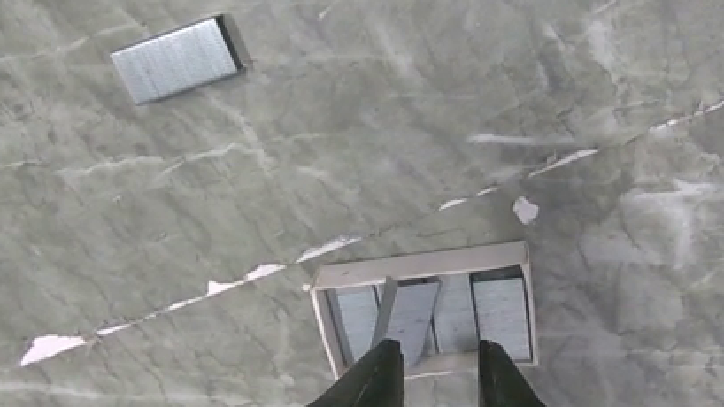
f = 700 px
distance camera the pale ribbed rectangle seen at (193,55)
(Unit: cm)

That's 15.7 cm.

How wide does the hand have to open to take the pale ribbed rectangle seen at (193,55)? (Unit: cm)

Somewhere near 1.2 cm.

